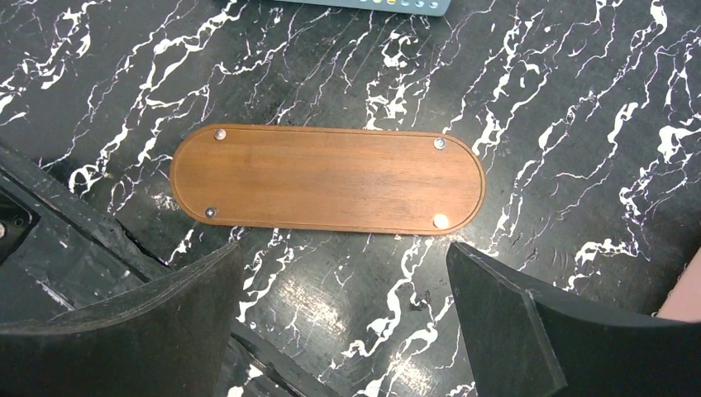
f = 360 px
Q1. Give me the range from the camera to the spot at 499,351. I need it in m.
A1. Around 0.098 m.

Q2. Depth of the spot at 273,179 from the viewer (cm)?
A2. Roughly 35.0 cm.

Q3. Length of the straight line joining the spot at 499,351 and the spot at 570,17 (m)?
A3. Roughly 0.430 m in a straight line.

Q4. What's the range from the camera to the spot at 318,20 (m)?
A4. I'd estimate 0.395 m.

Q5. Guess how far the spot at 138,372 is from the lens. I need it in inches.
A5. It's about 2.9 in away.

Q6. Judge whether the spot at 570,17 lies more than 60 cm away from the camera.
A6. No.

